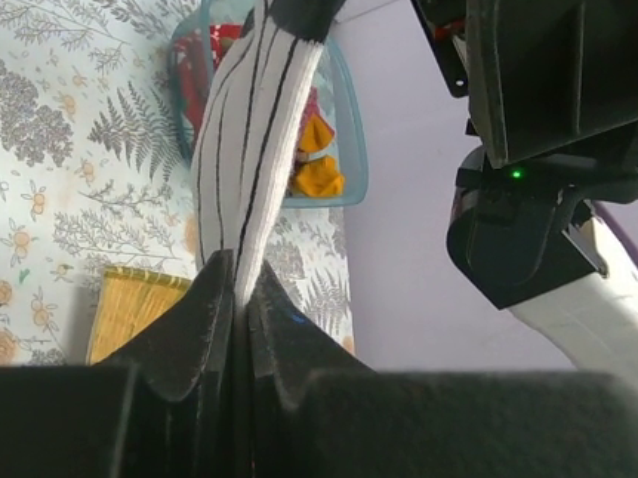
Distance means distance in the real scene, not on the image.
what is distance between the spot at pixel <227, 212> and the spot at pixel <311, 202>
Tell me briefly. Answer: About 55.5 cm.
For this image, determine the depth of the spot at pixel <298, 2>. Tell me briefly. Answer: About 11.2 cm from the camera.
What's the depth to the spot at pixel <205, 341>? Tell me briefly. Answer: It's roughly 8.8 cm from the lens.
